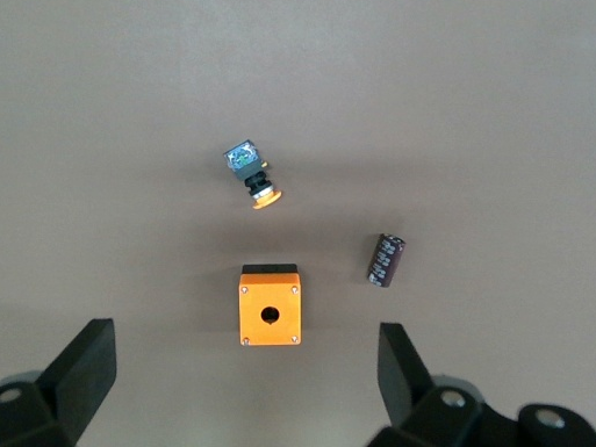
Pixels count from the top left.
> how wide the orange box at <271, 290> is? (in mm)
Roughly 71 millimeters.
